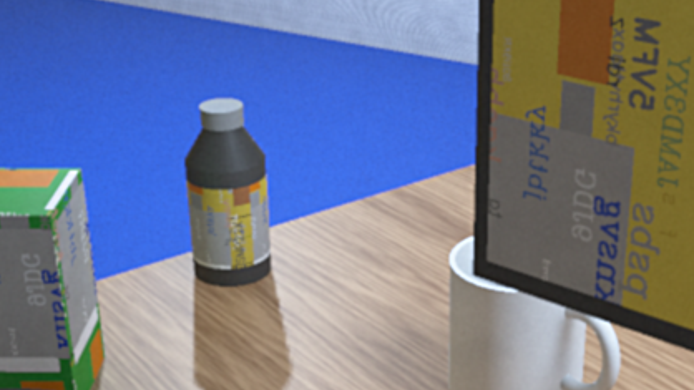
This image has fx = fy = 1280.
Tell me how far into the scene the bottle near <228, 199> sits, measured from the camera. Use centimetres. Round it. -> About 89 centimetres from the camera.
Under 100 centimetres from the camera, the box near <14, 279>? (yes/no) -> Yes.
What's the distance from my viewpoint to the mug near <518, 349>? Use centimetres. Round it. -> Somewhere near 73 centimetres.
What depth would a depth sensor at the camera report for point <384, 188>? Use centimetres. Round it. -> About 272 centimetres.
What's the camera depth reading for point <112, 360>? Use centimetres. Round it. -> Its depth is about 83 centimetres.
Depth reading at point <43, 354>? Use centimetres. Round it. -> Roughly 75 centimetres.
Work out how far point <249, 251> is from the camera's viewpoint. Use centimetres. Round it. -> Maybe 91 centimetres.
